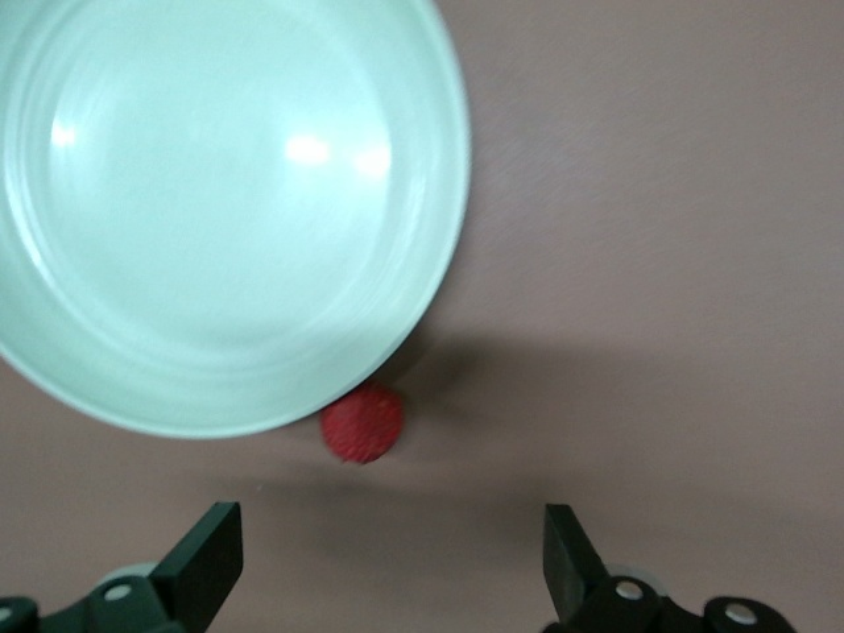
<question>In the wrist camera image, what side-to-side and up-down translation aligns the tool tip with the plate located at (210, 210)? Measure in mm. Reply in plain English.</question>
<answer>Slide 72 mm left and 102 mm up.</answer>
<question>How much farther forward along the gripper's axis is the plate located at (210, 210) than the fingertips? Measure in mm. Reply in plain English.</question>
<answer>About 38 mm along the axis.</answer>
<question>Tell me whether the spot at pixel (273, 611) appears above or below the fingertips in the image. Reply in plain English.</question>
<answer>The spot at pixel (273, 611) appears below the fingertips in the image.</answer>
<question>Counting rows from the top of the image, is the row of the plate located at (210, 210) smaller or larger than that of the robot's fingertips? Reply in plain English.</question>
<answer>The row number is smaller for the plate located at (210, 210).</answer>
